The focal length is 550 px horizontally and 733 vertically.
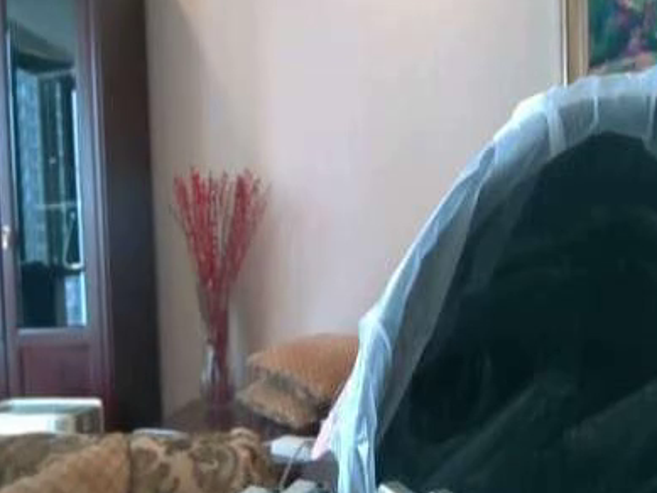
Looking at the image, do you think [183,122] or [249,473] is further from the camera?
[183,122]

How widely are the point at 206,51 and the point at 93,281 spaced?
0.928 meters

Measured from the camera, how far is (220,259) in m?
2.308

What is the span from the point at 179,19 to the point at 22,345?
1.264 meters

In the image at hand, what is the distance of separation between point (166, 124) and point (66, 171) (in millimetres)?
492

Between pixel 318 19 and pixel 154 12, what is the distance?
768 millimetres

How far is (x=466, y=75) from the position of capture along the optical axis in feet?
7.594

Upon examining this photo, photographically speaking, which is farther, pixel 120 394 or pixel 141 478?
pixel 120 394

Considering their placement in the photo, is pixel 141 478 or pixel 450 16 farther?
pixel 450 16

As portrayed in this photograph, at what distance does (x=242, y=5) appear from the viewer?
2483 mm

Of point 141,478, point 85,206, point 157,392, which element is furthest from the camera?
point 157,392

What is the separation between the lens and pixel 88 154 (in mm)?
2123

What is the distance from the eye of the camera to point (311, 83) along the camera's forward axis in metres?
2.420

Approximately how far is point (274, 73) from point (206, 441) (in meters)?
1.625

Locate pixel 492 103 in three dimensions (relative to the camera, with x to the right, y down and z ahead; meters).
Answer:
(0.666, -0.435, 2.295)

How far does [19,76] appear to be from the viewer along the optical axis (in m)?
2.225

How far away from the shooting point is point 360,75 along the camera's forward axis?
238.7cm

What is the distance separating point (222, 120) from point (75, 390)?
106.2cm

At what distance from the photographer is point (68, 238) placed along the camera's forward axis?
2192 millimetres

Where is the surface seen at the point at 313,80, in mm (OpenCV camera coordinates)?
(-69, -539, 2419)

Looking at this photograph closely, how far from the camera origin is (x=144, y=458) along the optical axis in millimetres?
1017

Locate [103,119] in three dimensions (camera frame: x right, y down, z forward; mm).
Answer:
(-879, -373, 2142)

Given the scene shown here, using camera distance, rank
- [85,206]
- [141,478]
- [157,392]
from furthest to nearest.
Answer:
[157,392] > [85,206] > [141,478]
